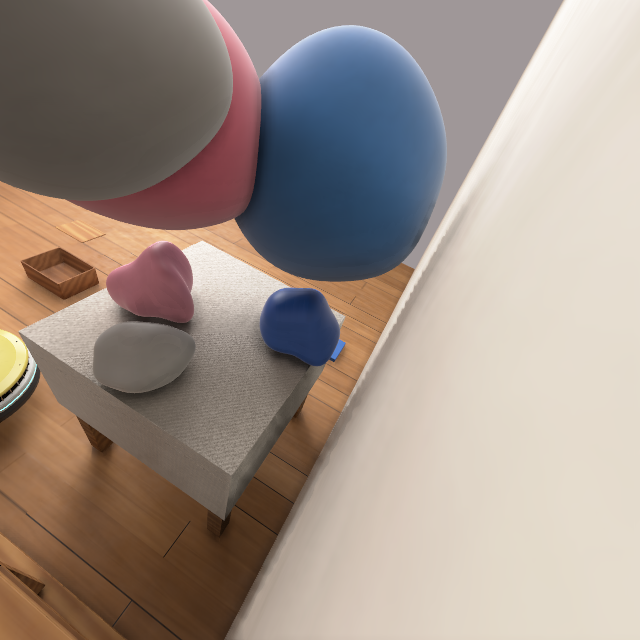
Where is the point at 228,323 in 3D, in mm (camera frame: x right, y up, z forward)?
(-305, -12, 1051)

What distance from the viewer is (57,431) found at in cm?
132.3

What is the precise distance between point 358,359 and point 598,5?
1.843 meters

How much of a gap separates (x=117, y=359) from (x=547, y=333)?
848 millimetres

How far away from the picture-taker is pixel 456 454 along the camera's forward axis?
3.61 inches

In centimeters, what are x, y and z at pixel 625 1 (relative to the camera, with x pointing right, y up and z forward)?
(18.4, 19.2, 19.0)

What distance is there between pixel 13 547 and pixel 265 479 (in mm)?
835

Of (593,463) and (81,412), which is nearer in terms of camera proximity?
(593,463)

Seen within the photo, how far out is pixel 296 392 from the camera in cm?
101.6

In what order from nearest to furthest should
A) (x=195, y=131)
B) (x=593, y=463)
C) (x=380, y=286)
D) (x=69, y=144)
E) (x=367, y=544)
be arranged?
1. (x=593, y=463)
2. (x=367, y=544)
3. (x=69, y=144)
4. (x=195, y=131)
5. (x=380, y=286)

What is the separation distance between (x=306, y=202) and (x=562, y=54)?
0.420m

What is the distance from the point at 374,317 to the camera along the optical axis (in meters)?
2.409

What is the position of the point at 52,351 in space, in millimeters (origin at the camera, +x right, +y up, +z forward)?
(-701, -83, 827)

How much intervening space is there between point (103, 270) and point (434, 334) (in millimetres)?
2377

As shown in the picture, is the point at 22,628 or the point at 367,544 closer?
the point at 367,544

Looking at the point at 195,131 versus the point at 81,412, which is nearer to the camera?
the point at 195,131

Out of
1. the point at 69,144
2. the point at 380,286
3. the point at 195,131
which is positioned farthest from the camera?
the point at 380,286

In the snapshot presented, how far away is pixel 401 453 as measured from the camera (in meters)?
0.148

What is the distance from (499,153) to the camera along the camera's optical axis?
0.507 metres

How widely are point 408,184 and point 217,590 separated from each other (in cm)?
140.5

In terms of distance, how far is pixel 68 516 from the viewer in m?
1.138

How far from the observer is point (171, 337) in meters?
0.778

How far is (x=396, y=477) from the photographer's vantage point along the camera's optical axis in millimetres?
136
